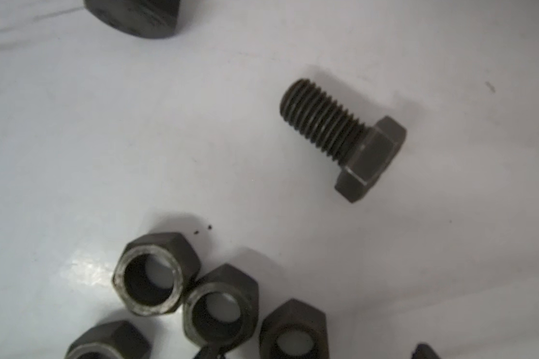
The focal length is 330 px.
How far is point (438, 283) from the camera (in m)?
0.106
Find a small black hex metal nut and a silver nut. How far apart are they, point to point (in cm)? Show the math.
Small black hex metal nut: pixel (207, 330), depth ≈ 9.9 cm
Silver nut: pixel (148, 298), depth ≈ 9.9 cm
Offset in the image plane ≈ 2.0 cm
Depth offset = 9.9 − 9.9 = 0.0 cm
Distance = √(offset in the image plane² + depth offset²) = √(2.0² + 0.0²) = 2.0 cm
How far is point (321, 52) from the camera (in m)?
0.100
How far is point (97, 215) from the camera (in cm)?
10.3
